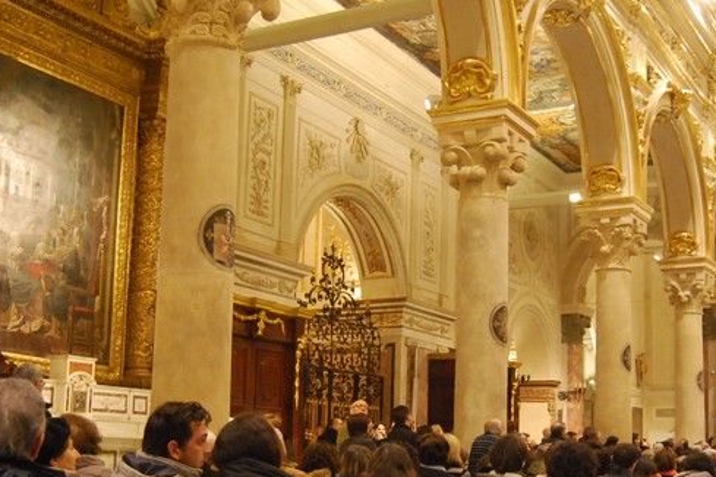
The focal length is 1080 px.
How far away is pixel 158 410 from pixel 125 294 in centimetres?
882

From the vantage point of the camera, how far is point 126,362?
488 inches

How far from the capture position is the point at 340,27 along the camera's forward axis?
43.1ft

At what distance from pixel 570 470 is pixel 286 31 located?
862cm

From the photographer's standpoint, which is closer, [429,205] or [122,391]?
[122,391]

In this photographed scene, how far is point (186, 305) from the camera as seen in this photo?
659cm

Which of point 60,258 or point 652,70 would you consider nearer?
point 60,258

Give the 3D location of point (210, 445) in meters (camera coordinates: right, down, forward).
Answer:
(-0.59, 0.83, 4.27)

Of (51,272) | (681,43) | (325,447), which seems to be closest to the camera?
(325,447)

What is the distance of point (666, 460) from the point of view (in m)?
9.93

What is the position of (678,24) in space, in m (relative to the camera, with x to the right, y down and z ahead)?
(5.00, -3.33, 17.01)

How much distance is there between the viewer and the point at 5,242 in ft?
36.5

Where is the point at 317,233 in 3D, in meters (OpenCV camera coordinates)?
(-0.78, -0.09, 20.50)

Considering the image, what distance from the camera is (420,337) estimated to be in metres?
18.8

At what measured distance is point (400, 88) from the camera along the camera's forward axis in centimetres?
1911

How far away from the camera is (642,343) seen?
25.0 metres

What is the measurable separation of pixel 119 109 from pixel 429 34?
23.2 feet

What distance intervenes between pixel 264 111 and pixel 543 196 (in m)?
8.40

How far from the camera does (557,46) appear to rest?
13.7 m

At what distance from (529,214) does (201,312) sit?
17942 mm

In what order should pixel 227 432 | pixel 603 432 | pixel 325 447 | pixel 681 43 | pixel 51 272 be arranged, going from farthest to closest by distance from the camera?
pixel 681 43
pixel 603 432
pixel 51 272
pixel 325 447
pixel 227 432

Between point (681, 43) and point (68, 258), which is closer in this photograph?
point (68, 258)

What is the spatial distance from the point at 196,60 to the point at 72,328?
573 cm
